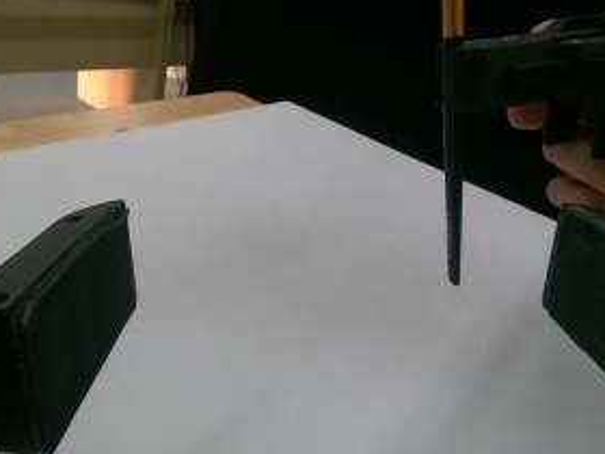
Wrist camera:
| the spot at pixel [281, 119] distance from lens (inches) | 22.8 |
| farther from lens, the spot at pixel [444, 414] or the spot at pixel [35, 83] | spot at pixel [35, 83] |
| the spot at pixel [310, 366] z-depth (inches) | 10.1 |
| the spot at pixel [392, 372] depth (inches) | 10.5 |
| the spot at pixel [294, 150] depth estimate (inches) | 19.9 |
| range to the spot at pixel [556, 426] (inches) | 10.4 |
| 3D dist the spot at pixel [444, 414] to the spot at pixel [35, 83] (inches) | 98.4 |
